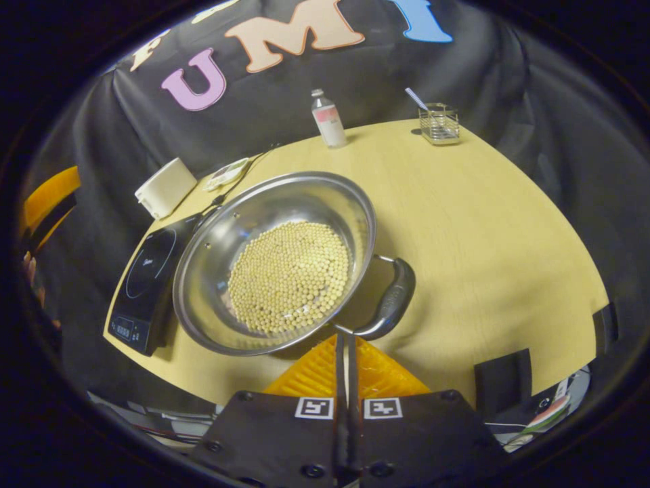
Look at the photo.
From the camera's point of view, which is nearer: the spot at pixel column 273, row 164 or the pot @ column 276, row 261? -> pot @ column 276, row 261
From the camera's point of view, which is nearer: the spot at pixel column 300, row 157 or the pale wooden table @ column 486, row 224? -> pale wooden table @ column 486, row 224
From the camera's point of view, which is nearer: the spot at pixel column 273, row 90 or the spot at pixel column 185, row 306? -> spot at pixel column 185, row 306
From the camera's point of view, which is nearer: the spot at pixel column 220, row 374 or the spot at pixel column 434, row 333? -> spot at pixel column 434, row 333
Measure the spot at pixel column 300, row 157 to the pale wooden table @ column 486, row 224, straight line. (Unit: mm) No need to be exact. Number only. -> 503
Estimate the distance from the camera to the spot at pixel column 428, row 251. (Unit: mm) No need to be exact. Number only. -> 254
